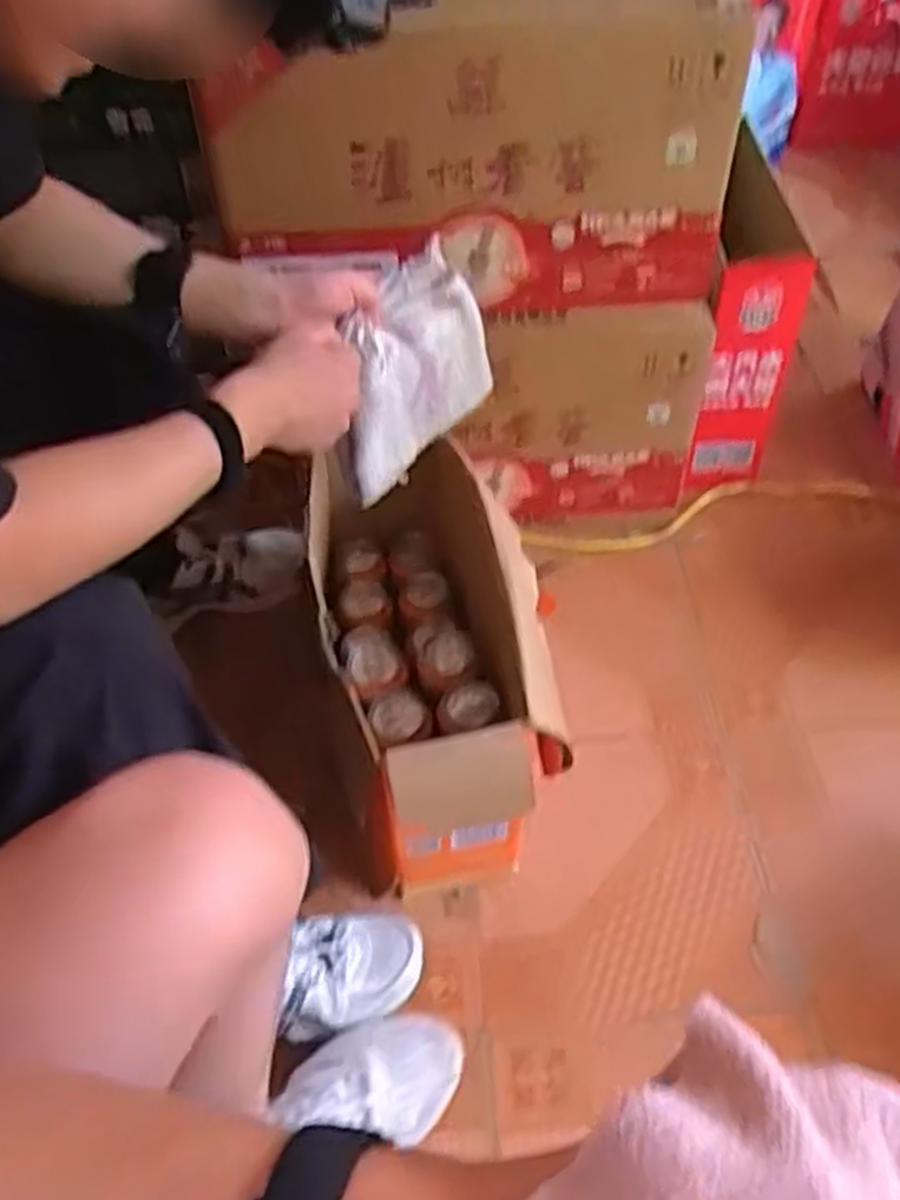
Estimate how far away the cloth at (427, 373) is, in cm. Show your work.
Opposite edges: (435, 241), (366, 506)
True size ≈ 23.4 cm
Apparent size = √((435 - 366)² + (506 - 241)²) = 274 px
Focal length ≈ 930 px
Depth = focal length × true size / apparent size = 930 × 23.4 / 274 = 79.4 cm
